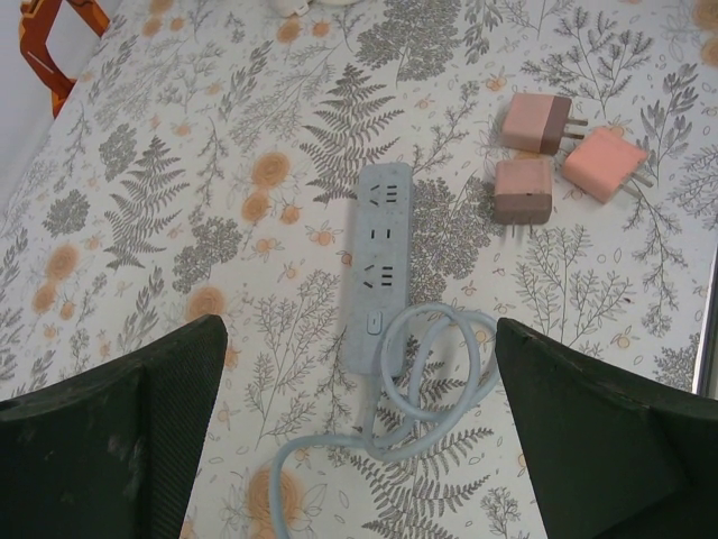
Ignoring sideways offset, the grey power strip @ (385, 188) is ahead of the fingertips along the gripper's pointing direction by 20.4 cm.
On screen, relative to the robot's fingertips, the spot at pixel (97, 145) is higher.
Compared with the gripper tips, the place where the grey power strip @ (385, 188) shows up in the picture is higher.
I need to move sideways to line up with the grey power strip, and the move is 2.1 cm to the right.
